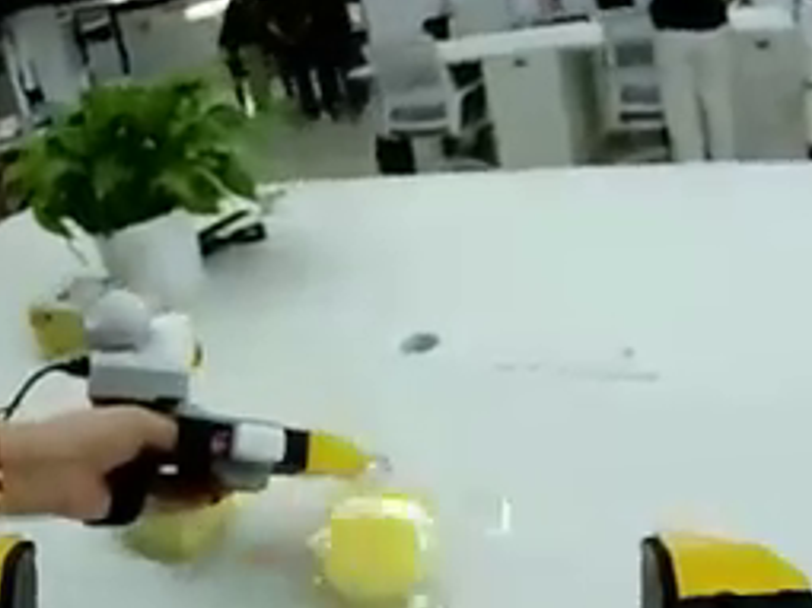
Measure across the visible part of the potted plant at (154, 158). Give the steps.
True size ≈ 25.6 cm
Endpoints: (96, 237), (207, 89)
Apparent size = √((207 − 96)² + (237 − 89)²) = 185 px
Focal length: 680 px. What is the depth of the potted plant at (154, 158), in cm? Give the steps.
Depth = focal length × true size / apparent size = 680 × 25.6 / 185 = 94.1 cm
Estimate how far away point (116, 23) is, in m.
4.99
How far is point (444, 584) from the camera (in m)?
0.38
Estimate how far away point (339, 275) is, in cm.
89.8
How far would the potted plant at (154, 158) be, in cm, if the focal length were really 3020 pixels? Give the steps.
Depth = focal length × true size / apparent size = 3020 × 25.6 / 185 = 417.9 cm
